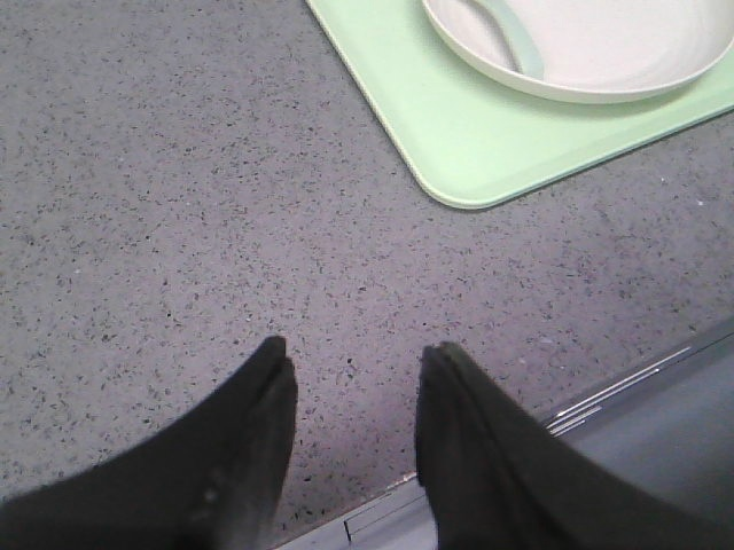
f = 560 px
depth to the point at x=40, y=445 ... 11 inches
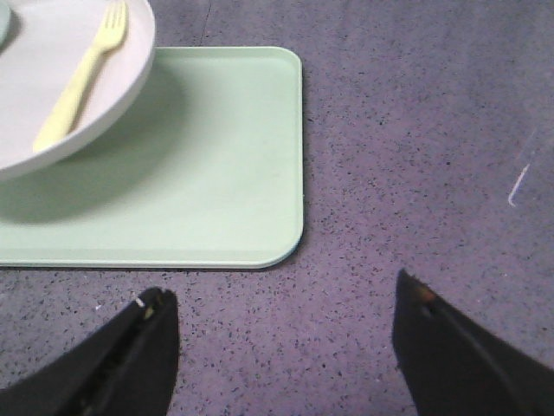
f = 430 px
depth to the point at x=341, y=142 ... 15 inches
